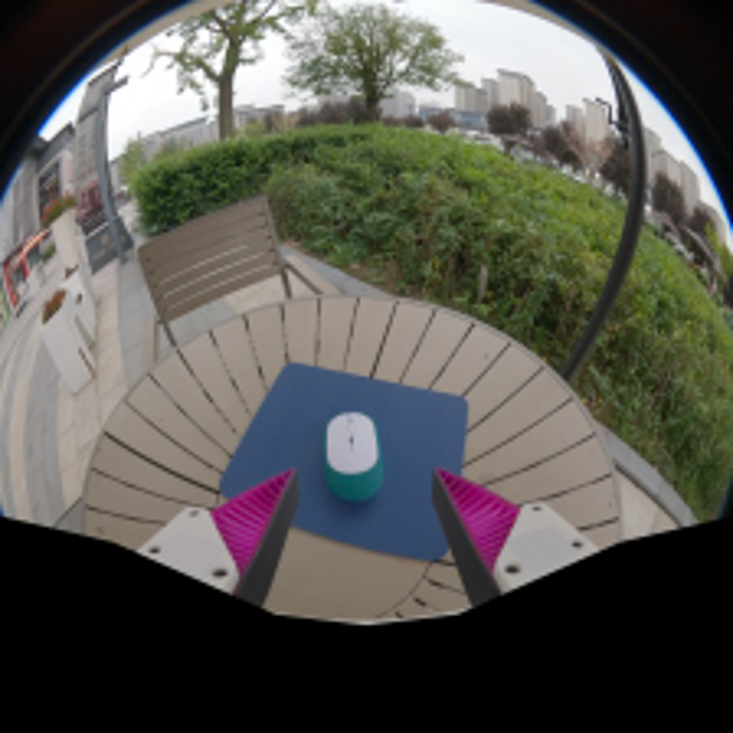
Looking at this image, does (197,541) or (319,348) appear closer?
(197,541)

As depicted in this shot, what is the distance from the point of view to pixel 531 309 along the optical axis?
1239 mm

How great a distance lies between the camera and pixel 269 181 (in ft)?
7.123

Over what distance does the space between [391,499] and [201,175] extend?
10.783 feet

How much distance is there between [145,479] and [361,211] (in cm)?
215.6

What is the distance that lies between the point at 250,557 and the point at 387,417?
271 millimetres

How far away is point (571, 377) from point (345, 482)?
0.811 metres

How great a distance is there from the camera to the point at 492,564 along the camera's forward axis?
0.217 ft

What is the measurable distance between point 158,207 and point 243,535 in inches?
128.42

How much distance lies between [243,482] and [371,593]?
0.180 meters

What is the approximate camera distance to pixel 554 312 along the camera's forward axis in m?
1.210

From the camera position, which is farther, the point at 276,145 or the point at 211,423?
the point at 276,145

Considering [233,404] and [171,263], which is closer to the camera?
[233,404]

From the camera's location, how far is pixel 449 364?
39.9 centimetres

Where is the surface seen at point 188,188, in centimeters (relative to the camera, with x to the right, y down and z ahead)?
(-184.8, -183.1, 206.4)

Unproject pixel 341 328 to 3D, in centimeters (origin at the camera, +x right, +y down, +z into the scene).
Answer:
(-4.0, -5.8, 45.5)

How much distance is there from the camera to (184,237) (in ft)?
2.285

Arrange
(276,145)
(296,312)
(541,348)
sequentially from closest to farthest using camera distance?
1. (296,312)
2. (541,348)
3. (276,145)

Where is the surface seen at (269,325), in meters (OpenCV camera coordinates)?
(-0.165, -0.067, 0.465)

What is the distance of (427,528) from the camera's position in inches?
9.69

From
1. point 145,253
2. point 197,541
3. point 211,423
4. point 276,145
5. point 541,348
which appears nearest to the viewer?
point 197,541

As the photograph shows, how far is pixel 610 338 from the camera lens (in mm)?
980

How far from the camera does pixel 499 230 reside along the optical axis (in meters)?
1.247
